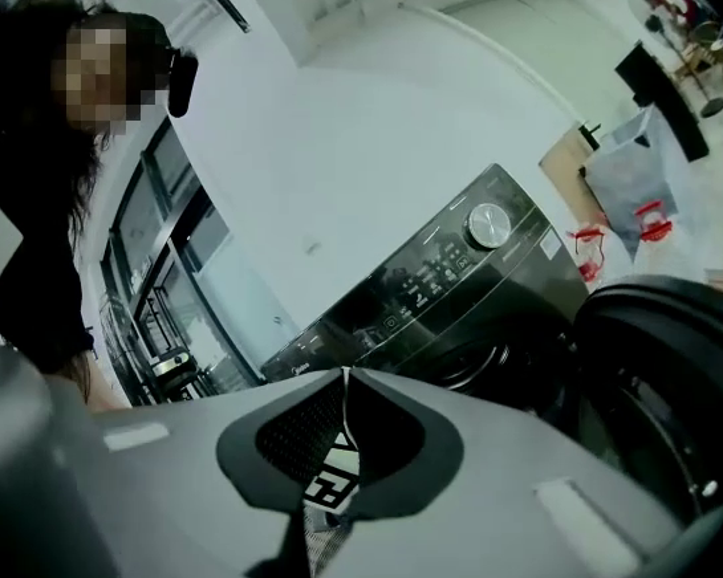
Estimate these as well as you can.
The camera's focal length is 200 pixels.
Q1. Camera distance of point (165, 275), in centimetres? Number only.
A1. 175

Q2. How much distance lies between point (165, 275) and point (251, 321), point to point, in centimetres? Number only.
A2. 139

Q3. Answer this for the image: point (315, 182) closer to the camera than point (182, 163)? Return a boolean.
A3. True

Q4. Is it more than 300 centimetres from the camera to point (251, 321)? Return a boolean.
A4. False

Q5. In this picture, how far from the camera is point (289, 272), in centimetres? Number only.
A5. 114

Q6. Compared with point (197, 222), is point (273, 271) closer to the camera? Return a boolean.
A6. True

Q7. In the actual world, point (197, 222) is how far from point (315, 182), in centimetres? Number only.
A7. 163

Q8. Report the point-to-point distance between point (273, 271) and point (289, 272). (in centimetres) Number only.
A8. 11

